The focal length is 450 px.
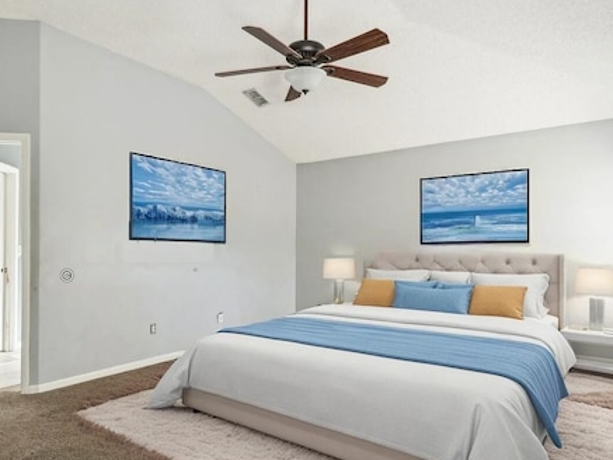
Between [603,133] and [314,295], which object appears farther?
[314,295]

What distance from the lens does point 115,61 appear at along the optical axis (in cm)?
415

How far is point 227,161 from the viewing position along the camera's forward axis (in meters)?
5.36

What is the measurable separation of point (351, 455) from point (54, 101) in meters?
3.52

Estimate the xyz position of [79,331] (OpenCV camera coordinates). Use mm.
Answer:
(-1991, 890, 3749)

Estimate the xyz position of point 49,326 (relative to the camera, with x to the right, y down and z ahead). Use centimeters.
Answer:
(-213, 80, 354)

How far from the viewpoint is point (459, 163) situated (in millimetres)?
5278

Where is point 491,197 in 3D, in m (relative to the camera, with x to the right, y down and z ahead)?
(2.00, -0.35, 5.08)

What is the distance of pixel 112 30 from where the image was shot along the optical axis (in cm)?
377

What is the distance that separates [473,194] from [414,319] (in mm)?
1990

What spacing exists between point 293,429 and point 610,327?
3492 millimetres

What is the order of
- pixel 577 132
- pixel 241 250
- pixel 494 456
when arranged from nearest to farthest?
pixel 494 456, pixel 577 132, pixel 241 250

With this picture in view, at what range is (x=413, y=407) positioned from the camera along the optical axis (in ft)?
7.21

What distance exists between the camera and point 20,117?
3510mm

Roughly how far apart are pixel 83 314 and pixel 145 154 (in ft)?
5.39

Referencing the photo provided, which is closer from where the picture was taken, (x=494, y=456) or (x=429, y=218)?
(x=494, y=456)

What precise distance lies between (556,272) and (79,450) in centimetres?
441

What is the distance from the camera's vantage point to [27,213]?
3.48 m

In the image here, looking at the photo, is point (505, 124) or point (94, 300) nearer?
point (94, 300)

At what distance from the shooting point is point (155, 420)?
2.96 meters

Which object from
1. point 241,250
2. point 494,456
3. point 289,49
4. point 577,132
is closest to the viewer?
point 494,456

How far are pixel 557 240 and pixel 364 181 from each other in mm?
2271

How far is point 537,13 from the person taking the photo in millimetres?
3140
